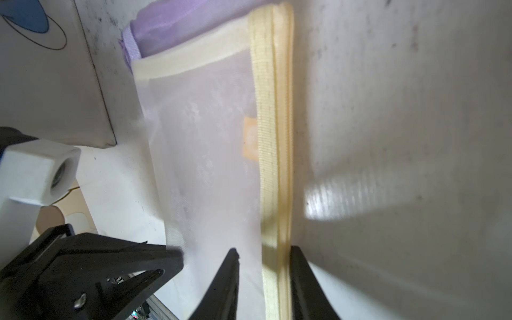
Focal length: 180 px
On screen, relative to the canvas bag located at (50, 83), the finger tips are lower.
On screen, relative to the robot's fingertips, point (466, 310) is lower.
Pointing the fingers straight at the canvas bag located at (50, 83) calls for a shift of 0.226 m left and 0.068 m up.
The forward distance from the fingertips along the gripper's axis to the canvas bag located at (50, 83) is 0.138 m.
